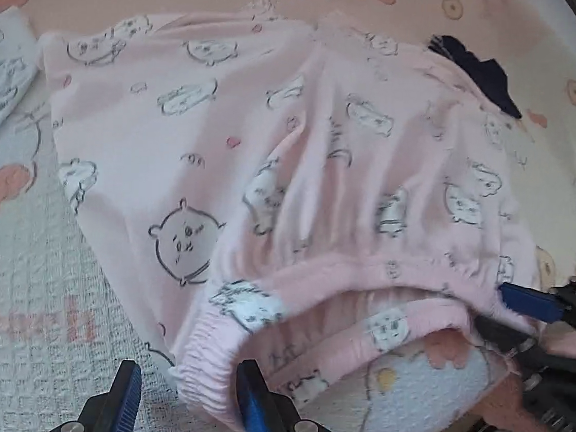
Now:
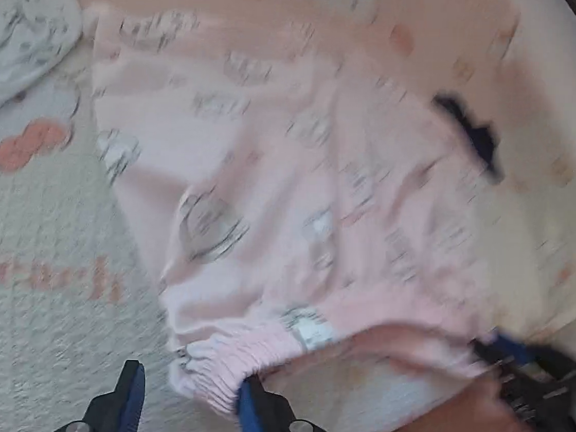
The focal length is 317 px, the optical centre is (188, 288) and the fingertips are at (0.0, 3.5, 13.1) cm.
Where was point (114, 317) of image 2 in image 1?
[92, 358]
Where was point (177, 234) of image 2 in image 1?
[148, 252]
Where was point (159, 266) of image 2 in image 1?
[131, 294]
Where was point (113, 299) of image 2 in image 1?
[88, 339]
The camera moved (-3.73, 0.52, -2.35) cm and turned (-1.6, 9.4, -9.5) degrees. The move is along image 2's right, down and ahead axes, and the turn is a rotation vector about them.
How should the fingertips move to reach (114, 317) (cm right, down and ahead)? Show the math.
Match in image 1: (92, 358)
Lens distortion: small
Corrected for the turn = (92, 358) rotated by (1.6, -9.4, 9.5) degrees = (22, 331)
Disparity in x = 22 - 114 = -92 px
Pixels from centre = 22 - 188 = -166 px
Depth = (focal length × move right - pixels from centre × move ahead) / disparity = (317 × (-3.73) - (-166) × (-2.35)) / (-92) = (-1182.41 - 390.1) / (-92) = -1572.51 / (-92) = 17.1 cm
Right of the camera = (x - centre x) × depth / focal length = (114 - 188) × 17.1 / 317 = -4.0 cm
Down from the camera = (y - centre y) × depth / focal length = (317 - 288) × 17.1 / 317 = 1.6 cm
From the fingertips = (right, down, depth) - fingertips = (-4.0, 1.6, 17.1) - (0.0, 3.5, 13.1) = (-4.0, -1.9, 4.0) cm
Is that point where the fingertips would close? no
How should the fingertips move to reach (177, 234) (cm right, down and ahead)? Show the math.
Match in image 1: (148, 252)
Lens distortion: small
Corrected for the turn = (148, 252) rotated by (1.6, -9.4, 9.5) degrees = (101, 231)
Disparity in x = 101 - 177 = -76 px
Pixels from centre = 101 - 188 = -87 px
Depth = (focal length × move right - pixels from centre × move ahead) / disparity = (317 × (-3.73) - (-87) × (-2.35)) / (-76) = (-1182.41 - 204.45) / (-76) = -1386.86 / (-76) = 18.2 cm
Right of the camera = (x - centre x) × depth / focal length = (177 - 188) × 18.2 / 317 = -0.6 cm
Down from the camera = (y - centre y) × depth / focal length = (234 - 288) × 18.2 / 317 = -3.1 cm
From the fingertips = (right, down, depth) - fingertips = (-0.6, -3.1, 18.2) - (0.0, 3.5, 13.1) = (-0.6, -6.6, 5.1) cm
Is that point where the fingertips would close? no
